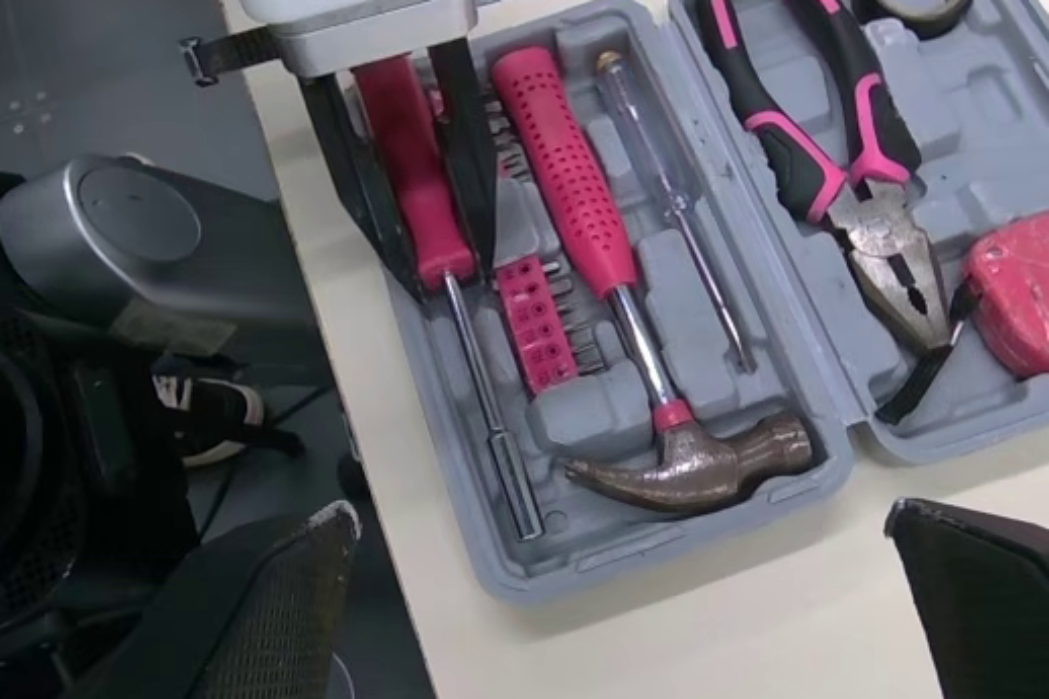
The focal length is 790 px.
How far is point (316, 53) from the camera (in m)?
0.18
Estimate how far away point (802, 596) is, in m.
0.24
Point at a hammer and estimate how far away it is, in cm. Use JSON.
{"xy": [707, 473], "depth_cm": 23.9}
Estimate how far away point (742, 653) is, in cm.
24.1
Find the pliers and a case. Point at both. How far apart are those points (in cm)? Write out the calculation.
Pliers: at (859, 203), depth ≈ 26.1 cm
Case: at (1021, 114), depth ≈ 27.0 cm
Difference in the image plane ≈ 6.9 cm
Depth difference = 27.0 - 26.1 = 0.9 cm
Straight-line distance = √(difference in the image plane² + depth difference²) = √(6.9² + 0.9²) = 7.0 cm
